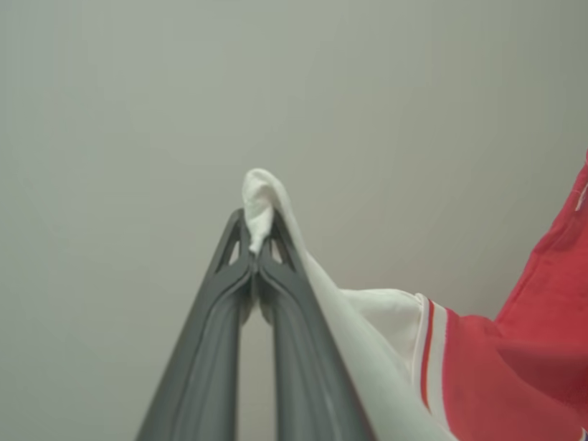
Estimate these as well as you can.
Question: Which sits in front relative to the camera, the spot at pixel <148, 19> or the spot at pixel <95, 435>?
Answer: the spot at pixel <95, 435>

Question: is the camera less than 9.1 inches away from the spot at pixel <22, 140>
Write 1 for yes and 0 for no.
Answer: 0

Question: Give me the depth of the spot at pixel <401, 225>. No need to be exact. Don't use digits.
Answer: sixteen inches

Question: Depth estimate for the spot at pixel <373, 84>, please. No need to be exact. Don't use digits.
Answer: sixteen inches

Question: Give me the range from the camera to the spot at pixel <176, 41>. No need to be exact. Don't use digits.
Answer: fifteen inches

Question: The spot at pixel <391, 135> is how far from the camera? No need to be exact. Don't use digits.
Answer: sixteen inches

